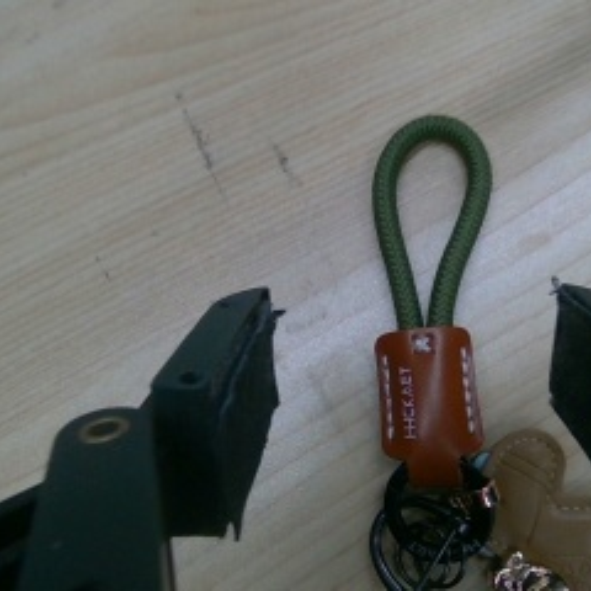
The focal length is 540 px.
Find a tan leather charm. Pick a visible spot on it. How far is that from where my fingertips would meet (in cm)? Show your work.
Where the fingertips would meet: pixel (405, 331), depth ≈ 11.4 cm
Tan leather charm: pixel (427, 370), depth ≈ 13.3 cm
Forward = object depth − fingertip depth = 13.3 − 11.4 = 1.9 cm
Right of the fingertips ≈ 0.7 cm
Down from the fingertips ≈ 1.1 cm
Total distance = √(forward² + right² + down²) = √(1.9² + 0.7² + 1.1²) = 2.3 cm
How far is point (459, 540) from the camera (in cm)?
13.2
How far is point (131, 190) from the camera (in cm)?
16.5
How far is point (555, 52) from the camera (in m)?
0.166
